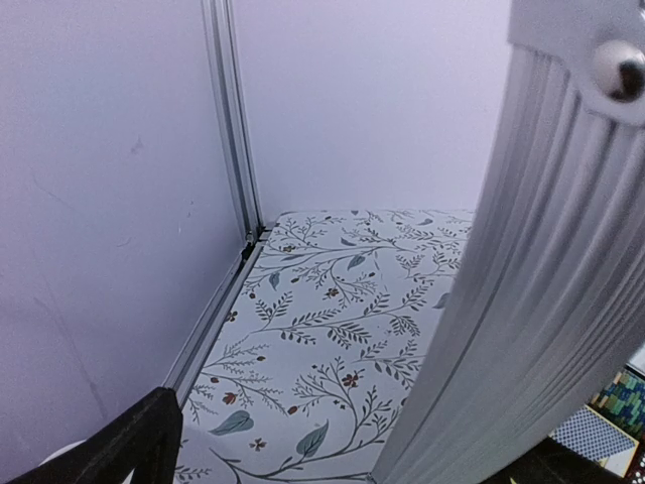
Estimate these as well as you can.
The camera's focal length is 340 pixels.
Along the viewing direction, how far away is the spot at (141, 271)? 11.5 in, roughly.
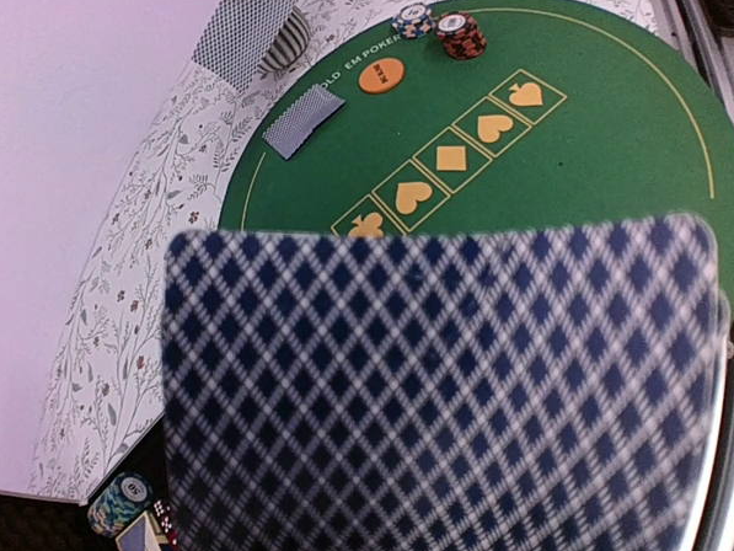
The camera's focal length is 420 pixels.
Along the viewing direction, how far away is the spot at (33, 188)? 17.6 in, roughly.
